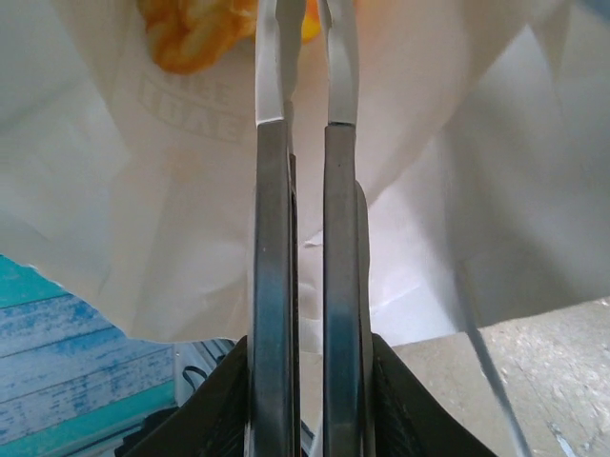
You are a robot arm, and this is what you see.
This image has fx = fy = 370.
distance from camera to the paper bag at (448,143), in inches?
Somewhere near 7.8 inches.

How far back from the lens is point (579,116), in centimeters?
About 15.8 centimeters.

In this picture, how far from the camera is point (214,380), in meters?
0.070 meters from the camera.

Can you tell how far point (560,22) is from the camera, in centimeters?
15.8 centimeters from the camera.

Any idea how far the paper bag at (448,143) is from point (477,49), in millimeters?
approx 46 millimeters

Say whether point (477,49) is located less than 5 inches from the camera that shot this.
No.

